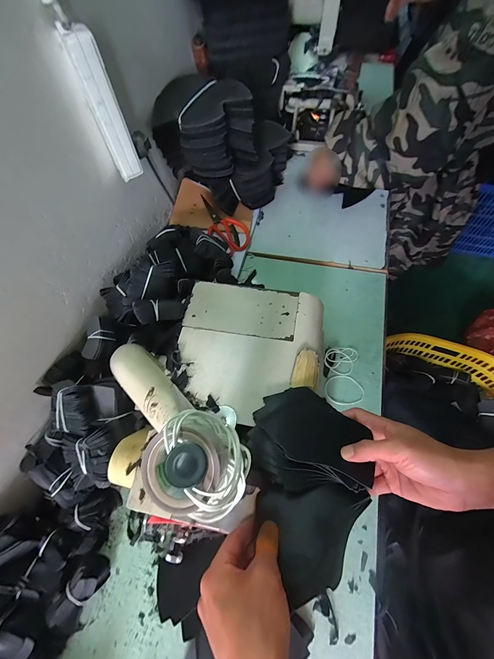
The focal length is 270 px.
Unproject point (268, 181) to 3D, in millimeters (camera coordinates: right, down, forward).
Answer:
(51, -354, 669)

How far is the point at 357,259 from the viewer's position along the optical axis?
0.63 meters

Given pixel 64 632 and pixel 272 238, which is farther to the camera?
pixel 272 238

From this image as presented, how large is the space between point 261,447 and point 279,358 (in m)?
0.13

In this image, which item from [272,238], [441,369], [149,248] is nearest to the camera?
[149,248]

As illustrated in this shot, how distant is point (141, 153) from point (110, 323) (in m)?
0.29

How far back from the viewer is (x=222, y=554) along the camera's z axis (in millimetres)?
253

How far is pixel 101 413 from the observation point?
396 mm

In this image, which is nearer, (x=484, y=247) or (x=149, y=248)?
(x=149, y=248)

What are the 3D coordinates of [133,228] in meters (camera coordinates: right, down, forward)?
(-0.237, -0.209, 0.575)

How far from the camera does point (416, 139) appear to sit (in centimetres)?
47.8

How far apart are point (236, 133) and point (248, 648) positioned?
738mm

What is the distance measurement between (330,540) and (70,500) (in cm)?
35.0

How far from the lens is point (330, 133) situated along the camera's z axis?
23.65 inches

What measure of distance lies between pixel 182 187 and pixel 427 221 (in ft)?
2.08

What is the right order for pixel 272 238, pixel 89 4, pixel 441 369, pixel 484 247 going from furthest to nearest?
pixel 484 247 → pixel 441 369 → pixel 272 238 → pixel 89 4

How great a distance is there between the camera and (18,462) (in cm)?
39.9

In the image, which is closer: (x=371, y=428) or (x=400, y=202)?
(x=371, y=428)

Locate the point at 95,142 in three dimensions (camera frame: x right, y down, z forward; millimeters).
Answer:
(-237, -290, 434)

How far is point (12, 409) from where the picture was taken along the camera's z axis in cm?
38.0

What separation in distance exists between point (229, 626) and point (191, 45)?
97.1 centimetres

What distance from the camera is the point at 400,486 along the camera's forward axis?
30.7 centimetres

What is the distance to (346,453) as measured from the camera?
30.5 cm
